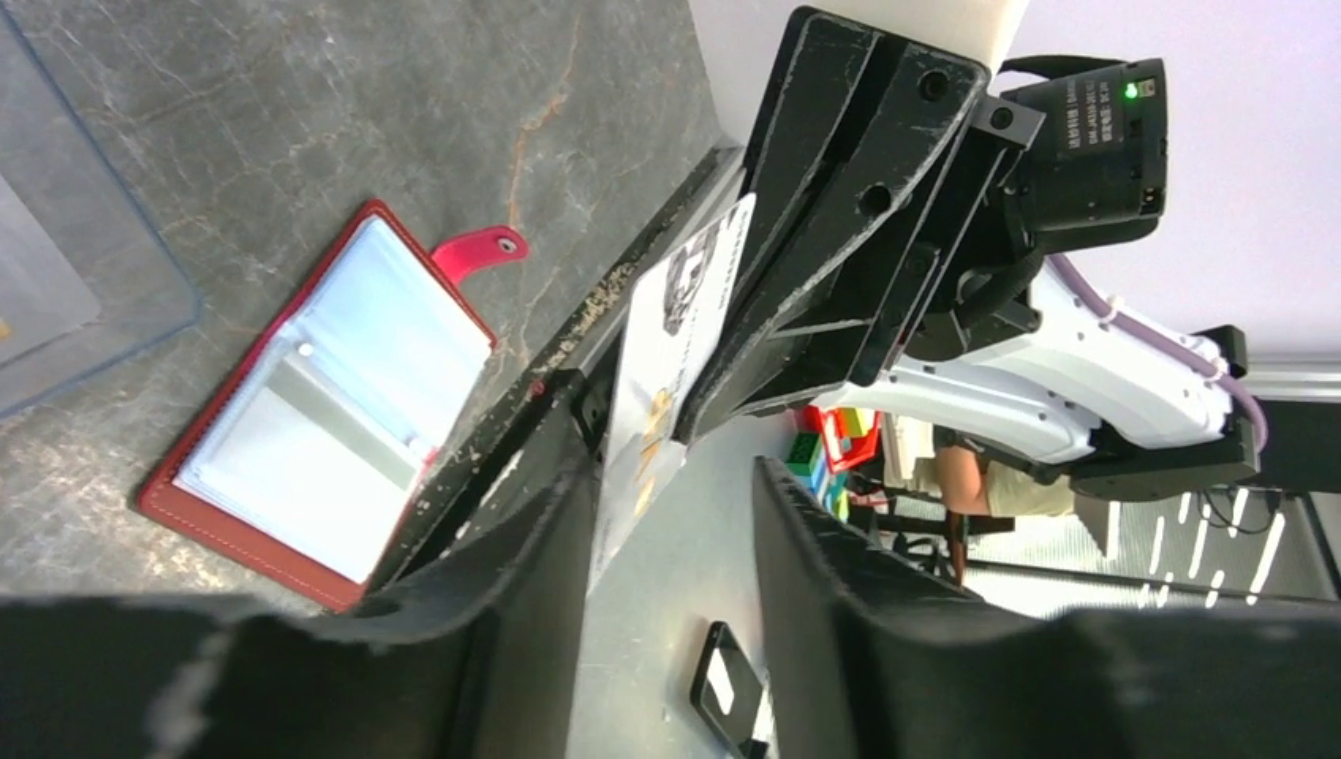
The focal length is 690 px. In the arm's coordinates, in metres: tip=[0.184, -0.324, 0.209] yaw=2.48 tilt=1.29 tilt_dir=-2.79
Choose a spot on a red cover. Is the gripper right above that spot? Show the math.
Red cover: at (165, 502)
Where the gripper would land: (195, 453)
Offset right in the picture: about -0.006 m
Offset up in the picture: about -0.016 m
Picture right, in the arm's axes = (cos(yaw), sin(yaw)) = (cos(2.48), sin(2.48)) = (-0.789, 0.614)
Picture up, in the arm's axes = (-sin(yaw), cos(yaw)) = (-0.614, -0.789)
Move = offset right * picture right + offset up * picture up = -0.006 * (-0.789, 0.614) + (-0.016) * (-0.614, -0.789) = (0.015, 0.009) m
Goal = tip + move = (0.184, -0.324) + (0.015, 0.009) = (0.199, -0.315) m
Distance to move = sqrt(0.015^2 + 0.009^2) = 0.017 m
Lined up (within 0.02 m)? 0.017 < 0.02, so yes
